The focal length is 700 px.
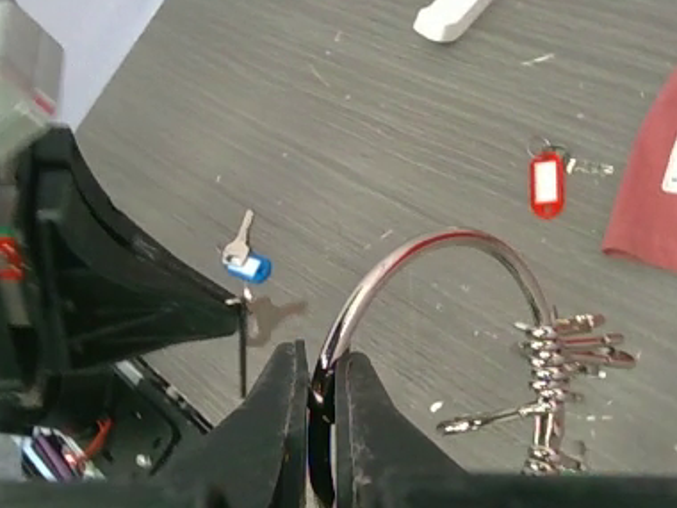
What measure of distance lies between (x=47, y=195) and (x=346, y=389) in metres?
0.17

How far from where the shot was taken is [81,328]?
291mm

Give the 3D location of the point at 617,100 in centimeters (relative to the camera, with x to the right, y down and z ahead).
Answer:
(19.4, -10.6, 49.1)

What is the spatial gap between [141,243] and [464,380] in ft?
0.85

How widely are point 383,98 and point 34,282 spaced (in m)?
0.39

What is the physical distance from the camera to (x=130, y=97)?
734mm

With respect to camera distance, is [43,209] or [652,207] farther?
[652,207]

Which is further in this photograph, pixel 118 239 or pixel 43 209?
pixel 118 239

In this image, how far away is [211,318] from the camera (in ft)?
1.04

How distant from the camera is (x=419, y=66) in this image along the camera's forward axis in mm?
578

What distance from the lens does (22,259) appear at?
0.23 meters

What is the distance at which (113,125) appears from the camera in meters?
0.73

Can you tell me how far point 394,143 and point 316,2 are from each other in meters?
0.18

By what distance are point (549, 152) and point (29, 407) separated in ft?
1.34

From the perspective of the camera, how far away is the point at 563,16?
533 mm

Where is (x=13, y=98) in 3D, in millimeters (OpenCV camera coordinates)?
(-91, -43, 196)

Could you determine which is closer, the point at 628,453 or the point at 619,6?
the point at 628,453

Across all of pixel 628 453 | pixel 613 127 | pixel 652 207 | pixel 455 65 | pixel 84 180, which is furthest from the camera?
pixel 455 65

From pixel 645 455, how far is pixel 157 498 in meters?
0.43

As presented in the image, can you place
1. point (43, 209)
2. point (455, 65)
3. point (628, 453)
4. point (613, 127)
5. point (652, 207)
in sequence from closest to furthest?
point (43, 209) < point (628, 453) < point (652, 207) < point (613, 127) < point (455, 65)

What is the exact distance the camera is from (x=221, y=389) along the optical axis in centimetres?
55.5

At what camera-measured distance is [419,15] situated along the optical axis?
561 mm

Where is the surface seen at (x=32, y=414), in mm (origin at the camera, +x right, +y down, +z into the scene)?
(-221, 116, 498)
